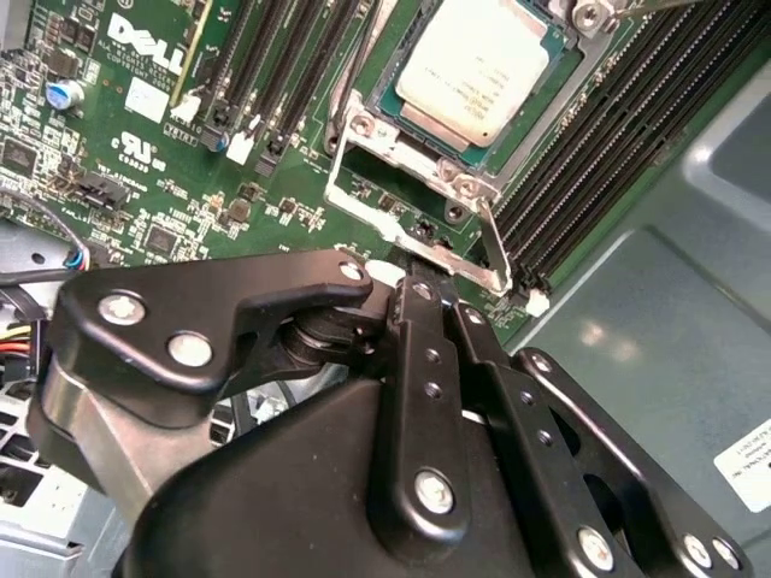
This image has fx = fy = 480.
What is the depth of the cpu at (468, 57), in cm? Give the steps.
Physical size ≈ 4.3 cm
Opposite edges: (424, 30), (528, 95)
Size in pixels = √((528 − 424)² + (95 − 30)²) = 123 px
Depth = focal length × physical size ÷ size in pixels = 480 × 4.3 ÷ 123 = 16.8 cm
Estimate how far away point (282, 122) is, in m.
0.17
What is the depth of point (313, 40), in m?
0.16
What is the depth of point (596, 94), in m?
0.17
